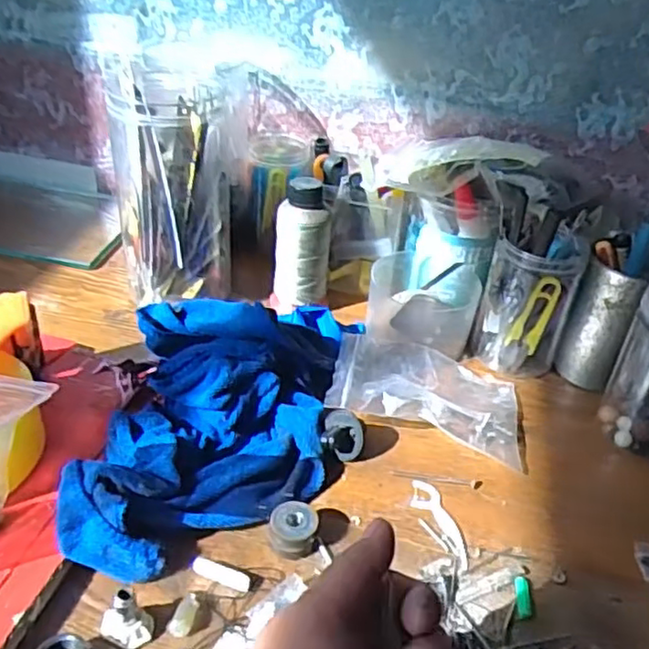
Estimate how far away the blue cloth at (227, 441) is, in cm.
47.4
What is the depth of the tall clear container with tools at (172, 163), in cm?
60.8
